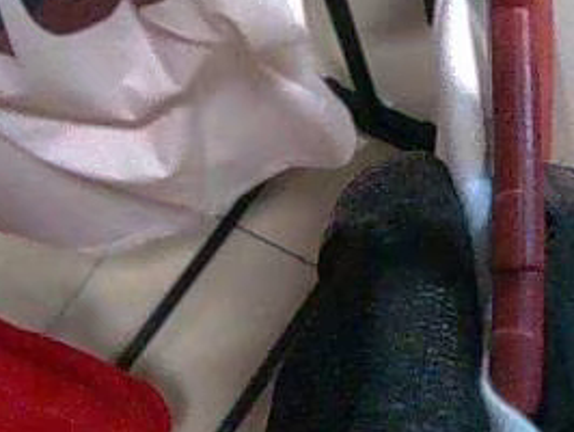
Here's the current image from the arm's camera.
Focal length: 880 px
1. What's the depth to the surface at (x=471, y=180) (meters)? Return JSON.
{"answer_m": 0.076}
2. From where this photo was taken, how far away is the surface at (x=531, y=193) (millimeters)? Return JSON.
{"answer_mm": 69}
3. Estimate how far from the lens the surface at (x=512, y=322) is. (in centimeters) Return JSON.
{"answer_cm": 6.6}
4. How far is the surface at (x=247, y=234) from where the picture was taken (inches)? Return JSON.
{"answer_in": 39.1}
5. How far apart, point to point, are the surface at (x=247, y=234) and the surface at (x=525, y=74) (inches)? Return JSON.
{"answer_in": 36.5}
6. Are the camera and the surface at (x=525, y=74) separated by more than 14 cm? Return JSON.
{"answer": false}
